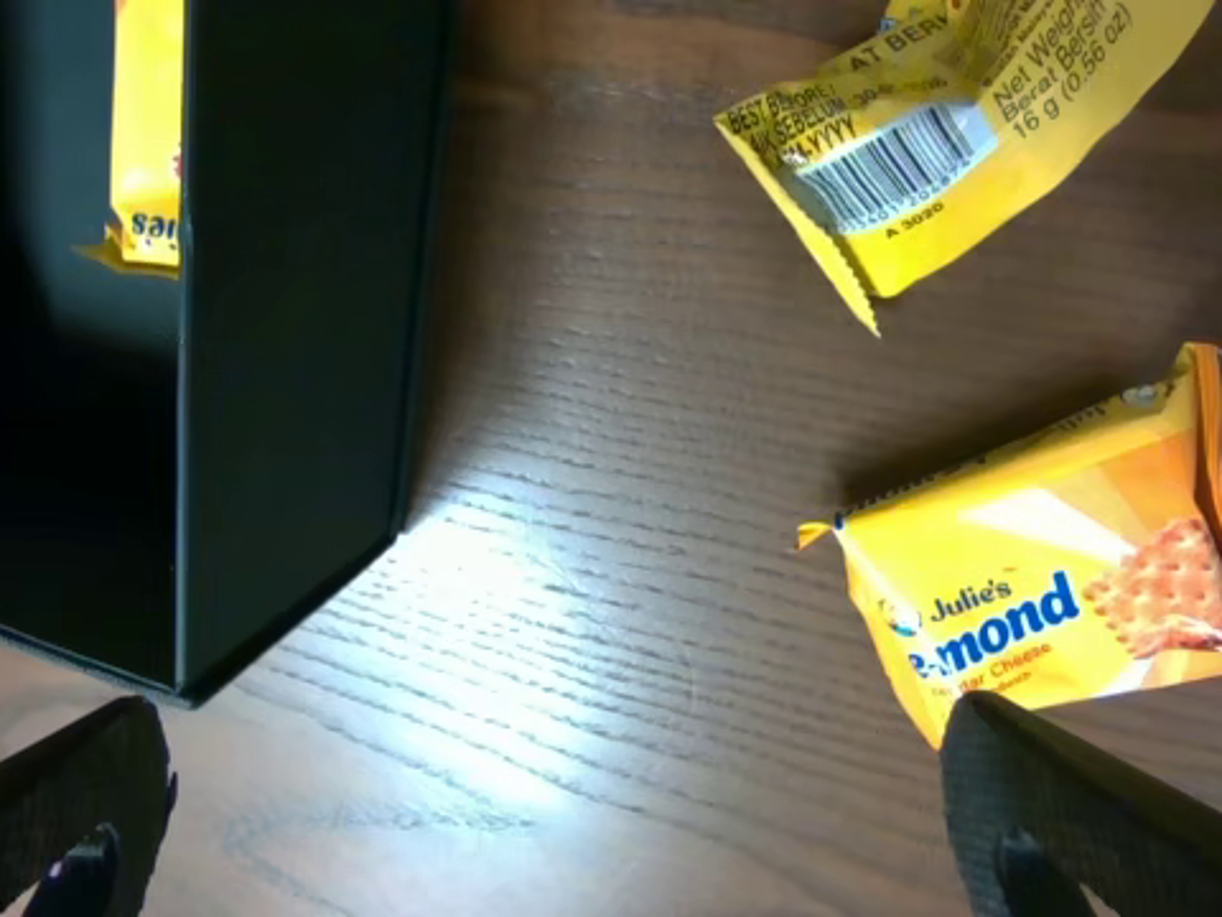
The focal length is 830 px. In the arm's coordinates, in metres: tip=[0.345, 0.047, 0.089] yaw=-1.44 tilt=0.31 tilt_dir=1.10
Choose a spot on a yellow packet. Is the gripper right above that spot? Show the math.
Yellow packet: at (1050, 571)
Going straight down, the gripper lands at: (658, 496)
Offset right in the image ≈ 0.074 m
Offset up in the image ≈ 0.000 m
Image right, in the arm's axes = (cos(yaw), sin(yaw)) = (cos(-1.44), sin(-1.44)) = (0.130, -0.991)
Image up, in the arm's axes = (-sin(yaw), cos(yaw)) = (0.991, 0.130)
Move = offset right × image right + offset up × image up = 0.074 × (0.130, -0.991) + 0.000 × (0.991, 0.130) = (0.010, -0.073) m
Goal = tip + move = (0.345, 0.047) + (0.010, -0.073) = (0.355, -0.026) m
Distance to move = √(0.010² + (-0.073)²) = 0.074 m
Lined up (within 0.02 m)? 0.074 ≥ 0.02, so no
